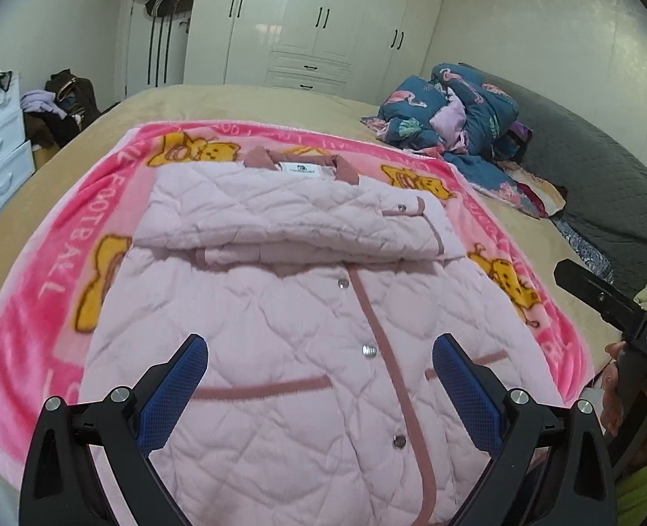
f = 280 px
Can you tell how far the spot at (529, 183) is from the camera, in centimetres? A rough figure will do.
108 cm.
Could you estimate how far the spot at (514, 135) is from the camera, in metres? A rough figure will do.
Around 1.20 m.
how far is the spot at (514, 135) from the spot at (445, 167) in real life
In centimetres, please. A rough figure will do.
Approximately 84 cm.
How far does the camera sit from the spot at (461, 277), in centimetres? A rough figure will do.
Approximately 40 cm.
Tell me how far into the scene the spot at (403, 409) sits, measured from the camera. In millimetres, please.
I'd estimate 226 mm.
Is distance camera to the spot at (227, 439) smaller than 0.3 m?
yes
